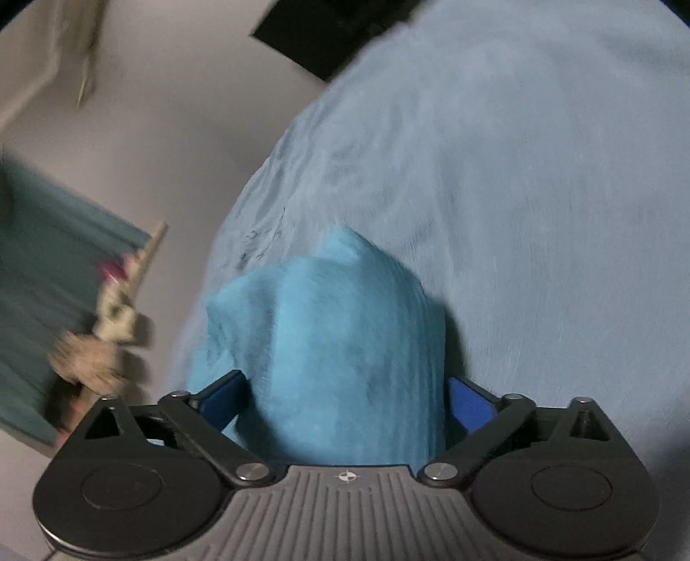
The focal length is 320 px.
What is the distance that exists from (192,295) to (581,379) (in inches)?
77.65

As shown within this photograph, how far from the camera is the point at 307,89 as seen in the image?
1627 millimetres

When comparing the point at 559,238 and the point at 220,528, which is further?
the point at 559,238

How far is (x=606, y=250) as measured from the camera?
0.474 feet

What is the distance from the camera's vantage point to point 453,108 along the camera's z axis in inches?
10.82

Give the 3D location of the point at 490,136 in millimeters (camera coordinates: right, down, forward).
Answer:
(121, -142, 230)

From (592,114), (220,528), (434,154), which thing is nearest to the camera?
(220,528)

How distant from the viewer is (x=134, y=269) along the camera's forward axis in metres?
1.586

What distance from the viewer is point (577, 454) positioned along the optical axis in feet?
0.172

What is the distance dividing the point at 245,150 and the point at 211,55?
2.707 feet

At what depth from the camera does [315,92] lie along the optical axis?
1638mm

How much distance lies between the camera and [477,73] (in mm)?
257

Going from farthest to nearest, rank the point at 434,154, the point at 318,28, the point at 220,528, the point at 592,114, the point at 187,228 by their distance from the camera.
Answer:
the point at 187,228 → the point at 318,28 → the point at 434,154 → the point at 592,114 → the point at 220,528

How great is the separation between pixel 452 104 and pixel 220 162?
226.6 centimetres

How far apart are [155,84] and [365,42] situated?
1593 mm

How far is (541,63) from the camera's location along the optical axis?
206 mm

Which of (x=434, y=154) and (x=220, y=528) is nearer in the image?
(x=220, y=528)

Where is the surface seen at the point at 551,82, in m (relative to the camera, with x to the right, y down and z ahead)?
(0.185, -0.200, 0.197)

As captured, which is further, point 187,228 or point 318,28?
point 187,228

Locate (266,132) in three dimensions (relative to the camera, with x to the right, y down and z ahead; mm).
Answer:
(-573, -1186, 1985)

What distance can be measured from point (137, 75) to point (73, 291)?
162.3 centimetres

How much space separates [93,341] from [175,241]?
80.8 cm

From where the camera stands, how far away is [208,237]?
193.8 cm
